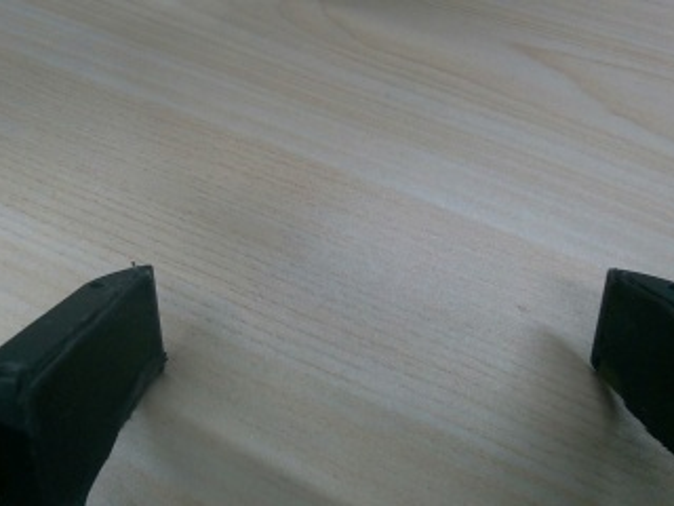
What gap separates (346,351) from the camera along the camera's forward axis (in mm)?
102

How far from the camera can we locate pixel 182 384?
9.8 centimetres

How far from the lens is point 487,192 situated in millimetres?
122

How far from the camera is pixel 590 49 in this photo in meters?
0.149

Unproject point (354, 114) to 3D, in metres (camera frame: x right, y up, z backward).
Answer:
(0.005, 0.040, -0.134)

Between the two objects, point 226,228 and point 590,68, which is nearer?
point 226,228

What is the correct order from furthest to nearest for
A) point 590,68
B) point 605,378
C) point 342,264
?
point 590,68 → point 342,264 → point 605,378

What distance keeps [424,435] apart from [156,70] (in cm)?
12.9

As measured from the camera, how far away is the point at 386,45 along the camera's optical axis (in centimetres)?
14.8

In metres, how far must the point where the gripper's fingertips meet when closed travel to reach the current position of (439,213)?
0.025

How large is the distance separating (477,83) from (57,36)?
135 mm

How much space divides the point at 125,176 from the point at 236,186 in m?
0.030

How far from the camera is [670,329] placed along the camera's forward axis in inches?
2.79

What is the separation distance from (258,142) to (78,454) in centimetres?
9.0

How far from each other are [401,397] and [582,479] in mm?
39

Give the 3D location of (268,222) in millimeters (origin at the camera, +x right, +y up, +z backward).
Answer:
(-17, 8, -117)

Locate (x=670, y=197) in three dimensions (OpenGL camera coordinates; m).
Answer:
(0.090, 0.015, -0.122)

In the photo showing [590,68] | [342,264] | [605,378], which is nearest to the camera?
[605,378]

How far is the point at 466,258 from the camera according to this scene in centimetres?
11.3

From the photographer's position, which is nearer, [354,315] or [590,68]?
[354,315]

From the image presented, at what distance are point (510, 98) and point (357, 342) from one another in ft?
0.294

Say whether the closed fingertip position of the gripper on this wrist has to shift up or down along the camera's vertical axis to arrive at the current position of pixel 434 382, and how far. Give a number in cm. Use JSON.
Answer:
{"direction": "down", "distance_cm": 2.2}

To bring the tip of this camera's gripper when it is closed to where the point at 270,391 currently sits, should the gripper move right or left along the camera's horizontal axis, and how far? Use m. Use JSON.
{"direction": "left", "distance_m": 0.023}

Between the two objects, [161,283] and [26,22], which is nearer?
[161,283]

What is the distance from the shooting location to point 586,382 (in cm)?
10.0

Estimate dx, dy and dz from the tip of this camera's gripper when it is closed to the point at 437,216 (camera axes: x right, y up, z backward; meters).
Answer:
(0.017, 0.016, -0.006)

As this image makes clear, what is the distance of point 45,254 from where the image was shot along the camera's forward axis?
0.366 ft
